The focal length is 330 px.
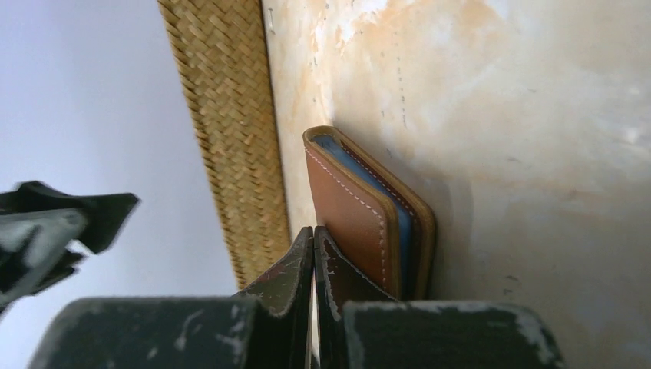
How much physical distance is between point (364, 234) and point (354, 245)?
11mm

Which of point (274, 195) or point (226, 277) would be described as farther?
point (226, 277)

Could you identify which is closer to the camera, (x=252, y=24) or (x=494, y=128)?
(x=494, y=128)

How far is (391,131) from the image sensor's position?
9.9 centimetres

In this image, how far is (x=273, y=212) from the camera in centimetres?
30.3

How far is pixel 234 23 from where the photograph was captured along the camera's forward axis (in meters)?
0.216

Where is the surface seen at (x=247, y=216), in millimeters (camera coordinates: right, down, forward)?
(-70, 26, 295)

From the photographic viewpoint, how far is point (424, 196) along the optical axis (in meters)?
0.090

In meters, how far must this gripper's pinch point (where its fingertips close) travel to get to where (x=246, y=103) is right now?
0.137

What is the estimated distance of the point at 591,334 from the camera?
0.175ft

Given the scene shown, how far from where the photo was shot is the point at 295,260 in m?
0.100

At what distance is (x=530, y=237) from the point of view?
6.0 centimetres

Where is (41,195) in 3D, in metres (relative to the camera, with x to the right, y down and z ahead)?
(-0.274, 0.009, 0.316)

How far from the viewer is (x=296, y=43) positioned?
6.54 inches

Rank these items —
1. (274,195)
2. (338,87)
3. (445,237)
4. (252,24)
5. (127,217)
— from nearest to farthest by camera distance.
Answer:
(445,237) → (338,87) → (252,24) → (274,195) → (127,217)

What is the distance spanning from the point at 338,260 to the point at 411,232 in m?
0.025

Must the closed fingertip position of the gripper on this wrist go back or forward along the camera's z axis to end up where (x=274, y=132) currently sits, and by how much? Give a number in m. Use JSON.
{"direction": "forward", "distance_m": 0.119}

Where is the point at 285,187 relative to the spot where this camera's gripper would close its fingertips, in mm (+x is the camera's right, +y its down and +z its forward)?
(-31, -19, 146)

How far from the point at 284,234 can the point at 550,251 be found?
0.922 ft

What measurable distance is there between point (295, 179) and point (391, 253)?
6.85 inches

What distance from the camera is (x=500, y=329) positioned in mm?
32

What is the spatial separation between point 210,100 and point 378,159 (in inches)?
6.63

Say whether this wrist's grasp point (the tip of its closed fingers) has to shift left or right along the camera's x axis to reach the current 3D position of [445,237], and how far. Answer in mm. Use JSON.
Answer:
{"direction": "right", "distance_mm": 35}

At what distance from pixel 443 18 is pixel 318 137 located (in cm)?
7.5

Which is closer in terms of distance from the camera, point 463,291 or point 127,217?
point 463,291

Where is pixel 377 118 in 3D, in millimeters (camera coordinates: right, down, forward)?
(16, -22, 105)

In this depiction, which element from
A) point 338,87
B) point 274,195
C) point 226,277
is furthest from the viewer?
point 226,277
